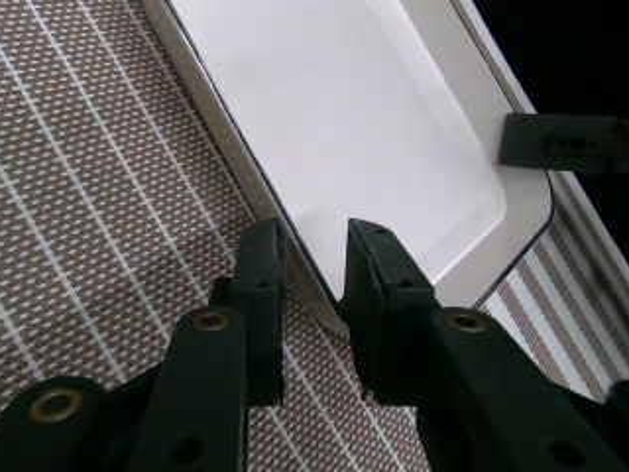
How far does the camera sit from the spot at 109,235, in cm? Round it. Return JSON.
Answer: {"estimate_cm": 10}
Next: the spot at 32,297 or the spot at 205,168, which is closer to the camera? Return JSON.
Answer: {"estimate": "spot at 32,297"}
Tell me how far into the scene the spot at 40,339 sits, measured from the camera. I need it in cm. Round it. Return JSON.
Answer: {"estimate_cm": 8}
